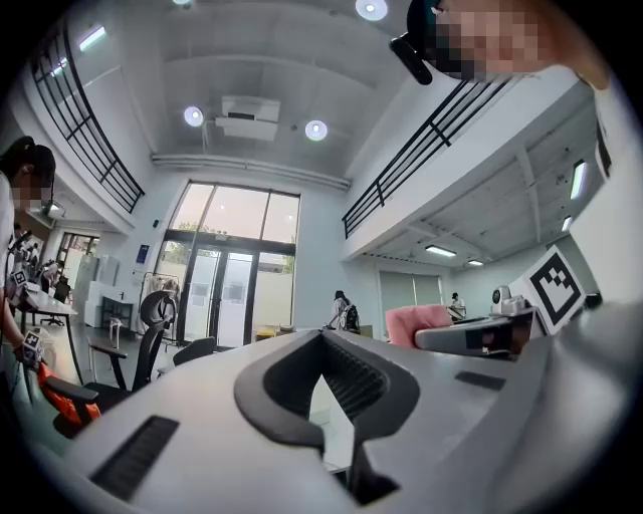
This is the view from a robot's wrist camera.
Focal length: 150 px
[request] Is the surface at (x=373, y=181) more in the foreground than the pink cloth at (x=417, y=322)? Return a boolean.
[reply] false
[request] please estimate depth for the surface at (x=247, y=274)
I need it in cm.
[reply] 345.7 cm
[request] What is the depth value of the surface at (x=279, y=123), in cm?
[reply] 334.2 cm
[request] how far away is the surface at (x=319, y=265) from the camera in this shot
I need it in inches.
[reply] 150.0 in
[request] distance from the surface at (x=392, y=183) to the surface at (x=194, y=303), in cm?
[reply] 498.6 cm
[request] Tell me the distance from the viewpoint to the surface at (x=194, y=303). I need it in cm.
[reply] 280.8 cm
